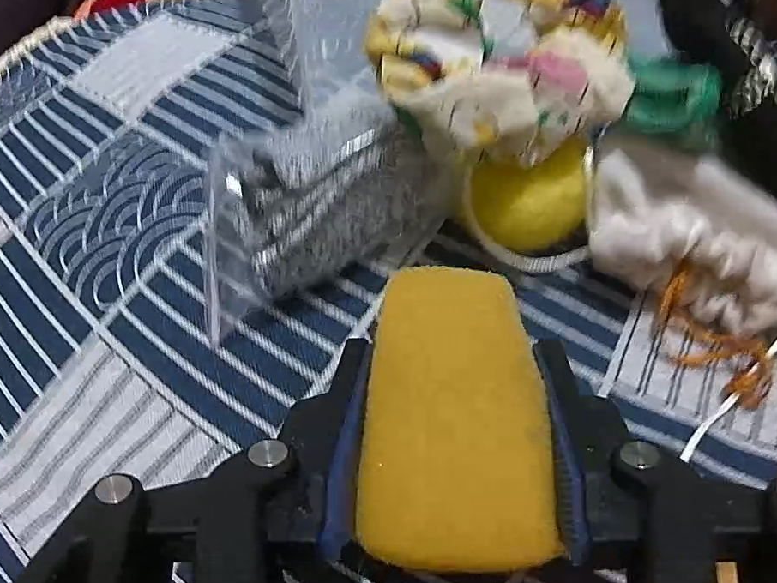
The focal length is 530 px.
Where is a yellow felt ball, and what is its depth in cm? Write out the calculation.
Pixel: (524, 207)
Edges: (474, 215), (586, 186)
Size in pixels = √((586 − 474)² + (215 − 186)²) = 116 px
Physical size ≈ 3.6 cm
Depth = focal length × physical size / size in pixels = 530 × 3.6 / 116 = 16.4 cm
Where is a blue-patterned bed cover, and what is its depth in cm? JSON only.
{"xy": [62, 363], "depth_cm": 13.2}
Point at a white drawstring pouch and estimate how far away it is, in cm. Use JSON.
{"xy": [662, 207], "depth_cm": 15.3}
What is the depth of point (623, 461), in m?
0.073
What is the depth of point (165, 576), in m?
0.059
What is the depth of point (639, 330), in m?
0.161
